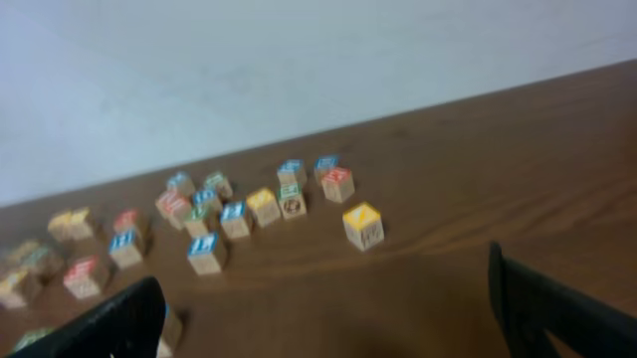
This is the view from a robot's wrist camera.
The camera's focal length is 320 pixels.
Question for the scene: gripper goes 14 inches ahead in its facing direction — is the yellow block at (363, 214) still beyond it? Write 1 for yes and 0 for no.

0

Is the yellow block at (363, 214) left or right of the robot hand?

right

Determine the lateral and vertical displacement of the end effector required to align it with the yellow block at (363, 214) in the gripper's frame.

right 1.9 inches and down 4.1 inches

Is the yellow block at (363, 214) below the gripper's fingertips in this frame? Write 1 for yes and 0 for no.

0

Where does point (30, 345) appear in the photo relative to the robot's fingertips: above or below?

below

